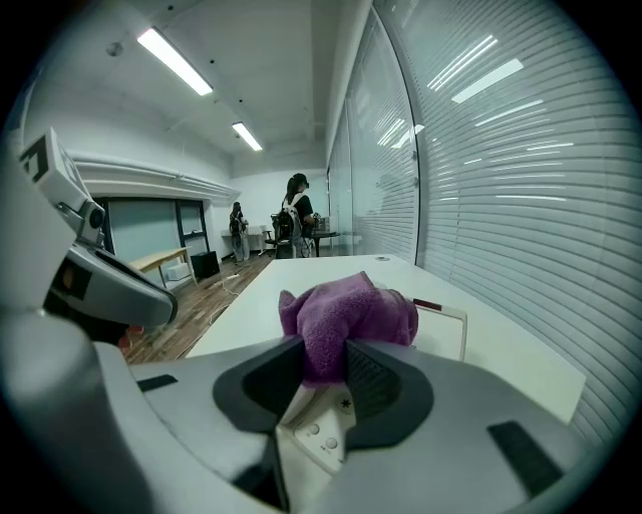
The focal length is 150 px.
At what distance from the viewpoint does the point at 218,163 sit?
3.343 meters

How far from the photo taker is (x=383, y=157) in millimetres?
732

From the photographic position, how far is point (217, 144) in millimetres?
2984

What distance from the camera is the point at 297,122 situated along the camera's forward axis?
2.953 meters

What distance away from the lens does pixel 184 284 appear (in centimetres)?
239.8

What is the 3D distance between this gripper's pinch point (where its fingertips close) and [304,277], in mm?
392

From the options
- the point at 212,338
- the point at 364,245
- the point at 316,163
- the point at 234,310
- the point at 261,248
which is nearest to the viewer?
the point at 212,338

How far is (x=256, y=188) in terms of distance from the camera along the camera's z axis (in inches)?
163.36

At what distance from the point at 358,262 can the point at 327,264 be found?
13.2cm

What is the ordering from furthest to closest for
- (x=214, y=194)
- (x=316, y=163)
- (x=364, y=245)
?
(x=316, y=163), (x=214, y=194), (x=364, y=245)

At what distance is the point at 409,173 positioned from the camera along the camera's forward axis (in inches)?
20.75

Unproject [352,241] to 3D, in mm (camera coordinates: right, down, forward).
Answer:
(334, -213, 1661)

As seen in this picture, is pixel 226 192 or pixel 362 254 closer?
pixel 362 254

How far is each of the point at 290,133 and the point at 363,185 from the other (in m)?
3.832

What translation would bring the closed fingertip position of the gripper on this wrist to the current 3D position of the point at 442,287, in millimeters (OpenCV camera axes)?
(344, 23, 250)

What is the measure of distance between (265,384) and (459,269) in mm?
525

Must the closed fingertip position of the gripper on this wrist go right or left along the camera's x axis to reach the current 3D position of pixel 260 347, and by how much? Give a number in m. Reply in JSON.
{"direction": "left", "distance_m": 0.029}

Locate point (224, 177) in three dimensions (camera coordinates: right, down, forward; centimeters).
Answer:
(-295.2, -250.1, 373.6)

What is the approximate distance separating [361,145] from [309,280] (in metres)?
1.227

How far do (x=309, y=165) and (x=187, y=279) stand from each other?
428.3 cm

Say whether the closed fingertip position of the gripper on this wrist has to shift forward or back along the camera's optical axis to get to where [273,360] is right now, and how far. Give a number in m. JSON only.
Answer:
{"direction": "back", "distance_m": 0.039}

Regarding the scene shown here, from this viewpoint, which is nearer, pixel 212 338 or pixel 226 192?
pixel 212 338

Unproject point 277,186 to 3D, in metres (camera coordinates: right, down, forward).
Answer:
(-1.352, -2.219, 4.156)

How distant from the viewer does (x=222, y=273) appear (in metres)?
3.000

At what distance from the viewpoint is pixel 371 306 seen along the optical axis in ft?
0.342

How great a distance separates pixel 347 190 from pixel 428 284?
158.3 centimetres
